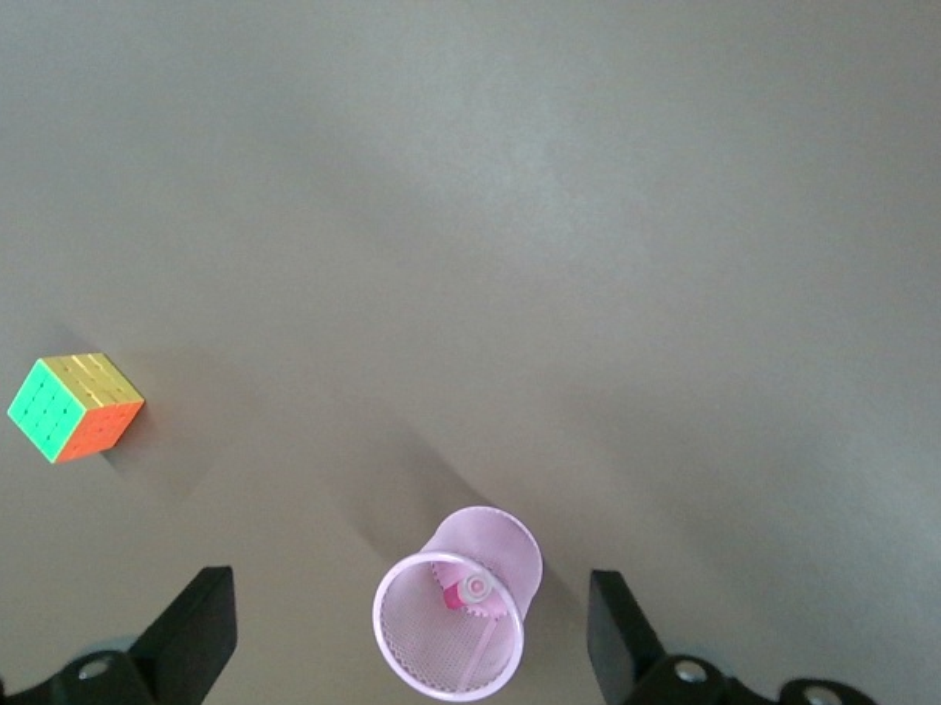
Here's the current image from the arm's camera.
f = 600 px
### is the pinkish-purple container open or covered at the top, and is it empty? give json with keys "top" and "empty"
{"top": "open", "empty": false}

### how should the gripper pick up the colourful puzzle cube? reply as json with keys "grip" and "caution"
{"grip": "close the jaws on two opposite faces", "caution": "squeeze gently so the layers don't twist"}

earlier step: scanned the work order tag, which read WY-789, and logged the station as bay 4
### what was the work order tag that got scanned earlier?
it was WY-789

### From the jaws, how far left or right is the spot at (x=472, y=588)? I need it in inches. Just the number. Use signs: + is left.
-1.0

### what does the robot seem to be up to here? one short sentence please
it looks like a tabletop pick-and-place job, probably with the cube and the cup, though the exact goal isn't clear.

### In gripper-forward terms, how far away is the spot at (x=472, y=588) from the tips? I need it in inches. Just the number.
10.1

